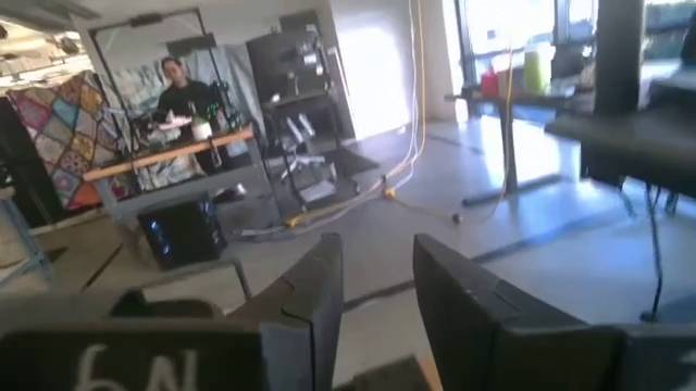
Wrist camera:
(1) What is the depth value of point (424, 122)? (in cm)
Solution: I'd say 527.5 centimetres.
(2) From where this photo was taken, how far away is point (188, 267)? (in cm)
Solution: Maybe 265.7 centimetres.
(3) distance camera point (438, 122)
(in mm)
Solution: It's 5265 millimetres away.
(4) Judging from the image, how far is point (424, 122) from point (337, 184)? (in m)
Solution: Looks like 2.548 metres.
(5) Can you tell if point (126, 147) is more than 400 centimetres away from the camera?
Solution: nope
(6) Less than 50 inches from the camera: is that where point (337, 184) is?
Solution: nope
